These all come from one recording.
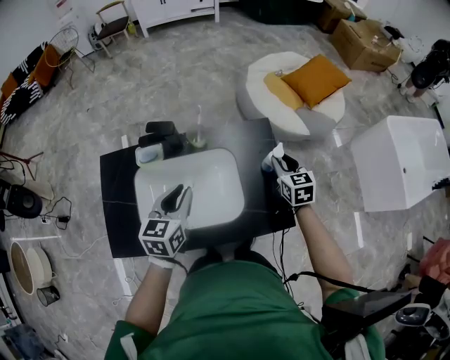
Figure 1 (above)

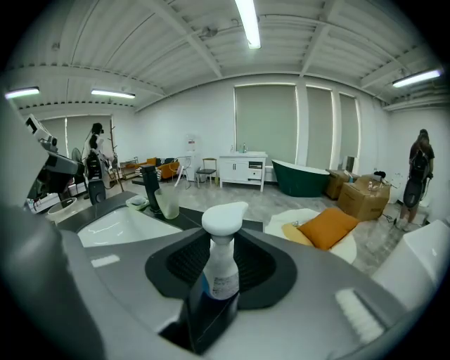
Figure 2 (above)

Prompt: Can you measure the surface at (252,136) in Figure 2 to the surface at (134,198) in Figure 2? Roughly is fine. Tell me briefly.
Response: That's roughly 2.6m.

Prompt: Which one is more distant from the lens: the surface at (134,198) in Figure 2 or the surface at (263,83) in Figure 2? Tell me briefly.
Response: The surface at (263,83) in Figure 2 is further.

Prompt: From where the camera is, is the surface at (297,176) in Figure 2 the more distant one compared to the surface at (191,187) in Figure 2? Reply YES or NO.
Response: NO.

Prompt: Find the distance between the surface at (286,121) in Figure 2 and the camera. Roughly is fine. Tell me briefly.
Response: The surface at (286,121) in Figure 2 sits about 2.1m away.

